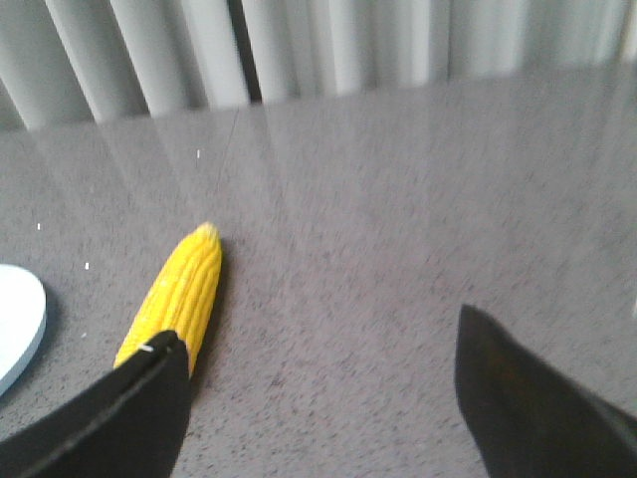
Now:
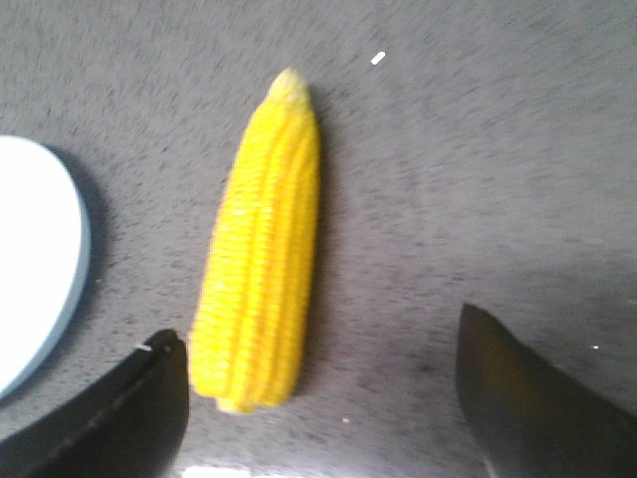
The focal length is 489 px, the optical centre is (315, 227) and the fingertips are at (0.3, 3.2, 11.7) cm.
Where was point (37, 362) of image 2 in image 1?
out of view
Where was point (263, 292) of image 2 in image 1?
[172, 322]
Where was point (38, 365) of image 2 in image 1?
out of view
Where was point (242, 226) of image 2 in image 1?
[164, 290]
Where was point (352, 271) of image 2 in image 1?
[235, 333]
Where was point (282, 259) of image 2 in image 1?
[188, 307]
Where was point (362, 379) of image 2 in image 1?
[232, 395]
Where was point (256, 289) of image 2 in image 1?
[168, 320]
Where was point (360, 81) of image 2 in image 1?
[255, 235]
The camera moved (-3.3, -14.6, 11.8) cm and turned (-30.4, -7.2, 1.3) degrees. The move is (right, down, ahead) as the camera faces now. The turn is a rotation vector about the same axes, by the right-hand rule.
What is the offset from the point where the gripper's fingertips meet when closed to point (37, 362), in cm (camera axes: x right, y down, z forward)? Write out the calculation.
Match in image 1: out of view, so can't triangulate
Depth by eye ≈ 27.6 cm
Right of the camera ≈ -15.5 cm
Down from the camera ≈ 7.6 cm
Offset = (right, down, depth) − fingertips = (-15.5, 7.6, 27.6) − (0.3, 3.2, 11.7) = (-15.8, 4.4, 15.9) cm
Between the fingers? no
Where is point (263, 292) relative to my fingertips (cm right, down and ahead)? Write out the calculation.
Match in image 1: (172, 322)
Lens distortion: small
With the camera's turn undone = (172, 322) rotated by (30.4, 7.2, -1.3) degrees = (233, 58)
Parallax in y = 58 − 292 = -234 px
Pixels from centre = 58 − 227 = -169 px
Depth = (focal length × move down − pixels from centre × move ahead) / parallax = (489 × (-14.6) − (-169) × 11.8) / (-234) = (-7139.4 − (-1994.2)) / (-234) = -5145.2 / (-234) = 22.0 cm
Right of the camera = (x − centre x) × depth / focal length = (263 − 315) × 22.0 / 489 = -2.3 cm
Down from the camera = (y − centre y) × depth / focal length = (292 − 227) × 22.0 / 489 = 2.9 cm
Offset = (right, down, depth) − fingertips = (-2.3, 2.9, 22.0) − (0.3, 3.2, 11.7) = (-2.6, -0.3, 10.3) cm
Between the fingers? no
